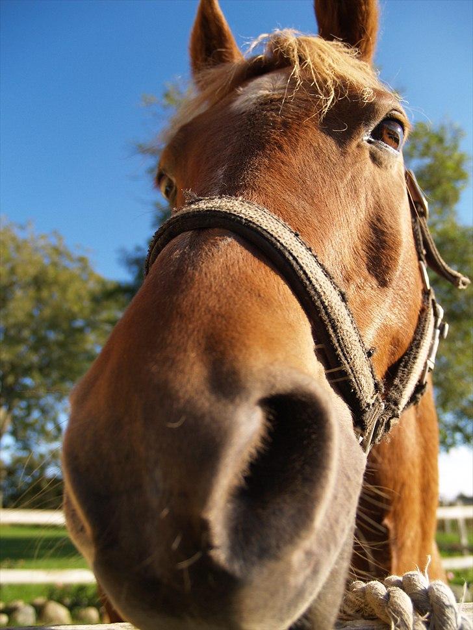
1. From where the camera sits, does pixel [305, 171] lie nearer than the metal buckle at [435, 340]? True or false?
true
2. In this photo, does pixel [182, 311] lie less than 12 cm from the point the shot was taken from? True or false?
false
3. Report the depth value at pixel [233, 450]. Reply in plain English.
The camera is 23.1 cm from pixel [233, 450].
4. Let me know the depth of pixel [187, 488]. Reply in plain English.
That's 23.0 cm.
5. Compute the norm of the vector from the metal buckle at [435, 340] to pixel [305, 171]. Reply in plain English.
The distance is about 16.2 cm.
